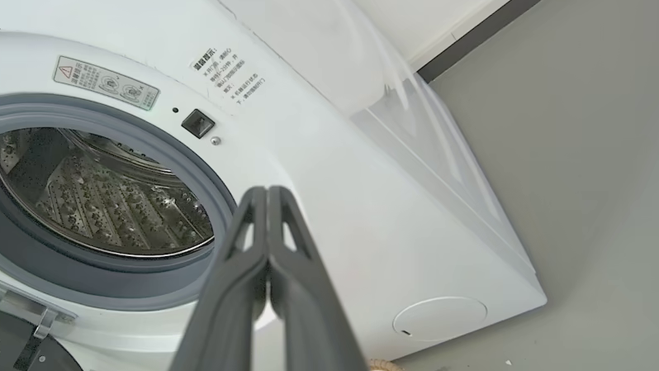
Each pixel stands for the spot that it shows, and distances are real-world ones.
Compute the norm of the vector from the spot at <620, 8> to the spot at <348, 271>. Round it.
About 65 cm.

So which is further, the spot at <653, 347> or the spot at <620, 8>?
The spot at <620, 8>.

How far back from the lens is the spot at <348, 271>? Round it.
About 46 cm.

